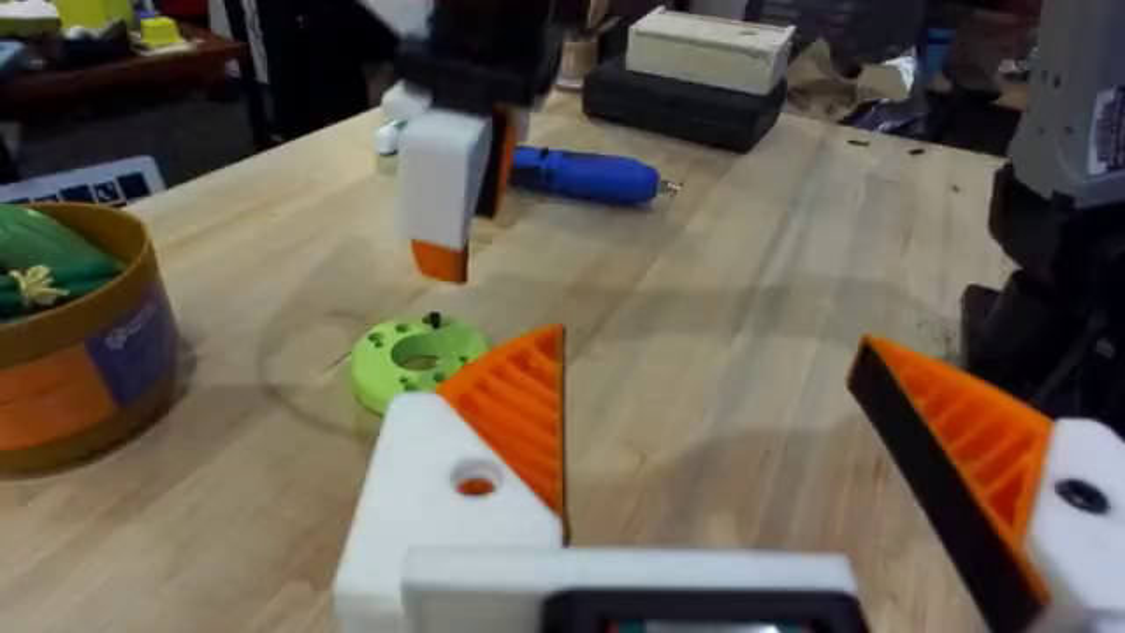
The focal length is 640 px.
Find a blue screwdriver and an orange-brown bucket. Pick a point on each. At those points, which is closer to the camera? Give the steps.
Blue screwdriver: at (603, 178), depth ≈ 61.9 cm
Orange-brown bucket: at (88, 354), depth ≈ 32.0 cm
Comparison: 32.0 < 61.9
Answer: orange-brown bucket
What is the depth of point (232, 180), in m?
0.644
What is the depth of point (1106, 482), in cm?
14.2
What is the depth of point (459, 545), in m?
0.116
